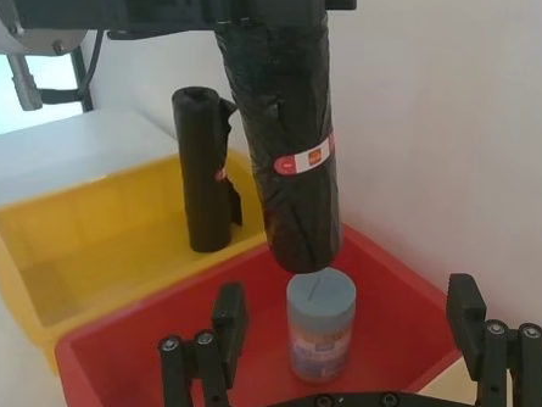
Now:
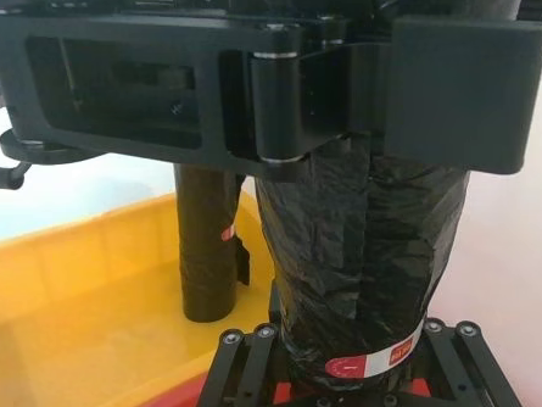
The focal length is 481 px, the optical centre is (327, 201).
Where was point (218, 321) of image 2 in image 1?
[218, 251]
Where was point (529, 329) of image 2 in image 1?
[451, 221]
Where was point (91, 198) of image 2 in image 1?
[106, 171]
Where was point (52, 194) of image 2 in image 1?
[73, 170]
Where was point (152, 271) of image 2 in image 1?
[162, 220]
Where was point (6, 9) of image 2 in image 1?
out of view
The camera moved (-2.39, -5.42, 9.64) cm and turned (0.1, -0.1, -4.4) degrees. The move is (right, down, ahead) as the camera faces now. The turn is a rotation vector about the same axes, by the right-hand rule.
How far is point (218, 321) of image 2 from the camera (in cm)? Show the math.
Same point in image 1: (218, 251)
Lens distortion: small
With the camera's turn undone = (218, 251) rotated by (-0.1, 0.1, 4.4) degrees = (215, 243)
Shift in y = 243 - 321 = -78 px
Pixels from centre = 243 - 201 = 42 px
Depth = (focal length * move down - pixels from centre * move ahead) / shift = (481 * (-5.42) - 42 * 9.64) / (-78) = (-2607.02 - 404.88) / (-78) = -3011.9 / (-78) = 38.6 cm
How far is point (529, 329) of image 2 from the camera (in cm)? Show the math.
Same point in image 1: (451, 221)
Lens distortion: small
With the camera's turn undone = (451, 221) rotated by (-0.1, 0.1, 4.4) degrees = (450, 231)
Shift in y = 231 - 329 = -98 px
Pixels from centre = 231 - 201 = 30 px
Depth = (focal length * move down - pixels from centre * move ahead) / shift = (481 * (-5.42) - 30 * 9.64) / (-98) = (-2607.02 - 289.2) / (-98) = -2896.22 / (-98) = 29.6 cm
